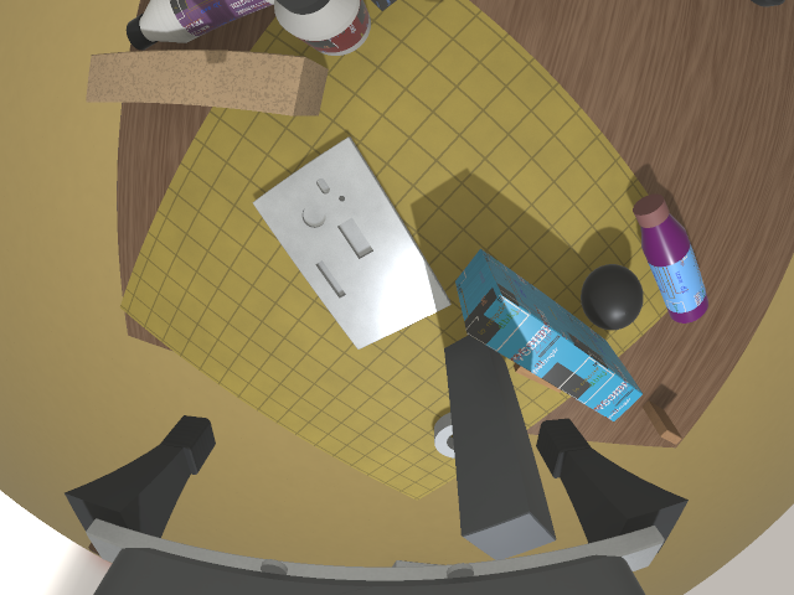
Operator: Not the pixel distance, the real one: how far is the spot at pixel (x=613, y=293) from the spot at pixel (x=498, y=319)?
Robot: 110 mm
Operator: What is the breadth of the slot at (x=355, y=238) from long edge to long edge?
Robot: 14 mm
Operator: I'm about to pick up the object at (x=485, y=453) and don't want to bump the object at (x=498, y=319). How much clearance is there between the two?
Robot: 23 mm
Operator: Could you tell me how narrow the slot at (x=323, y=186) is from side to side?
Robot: 7 mm
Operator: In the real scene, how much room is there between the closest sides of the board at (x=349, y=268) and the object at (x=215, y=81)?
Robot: 27 mm
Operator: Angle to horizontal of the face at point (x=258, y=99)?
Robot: 0 degrees
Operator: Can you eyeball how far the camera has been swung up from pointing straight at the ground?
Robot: 27 degrees
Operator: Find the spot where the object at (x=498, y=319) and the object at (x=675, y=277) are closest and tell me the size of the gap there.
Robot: 69 mm
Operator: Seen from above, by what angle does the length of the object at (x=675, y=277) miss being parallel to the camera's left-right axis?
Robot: 49 degrees
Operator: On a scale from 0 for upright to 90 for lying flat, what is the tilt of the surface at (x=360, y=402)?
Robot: 90 degrees
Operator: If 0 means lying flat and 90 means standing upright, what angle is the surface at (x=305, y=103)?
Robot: 90 degrees
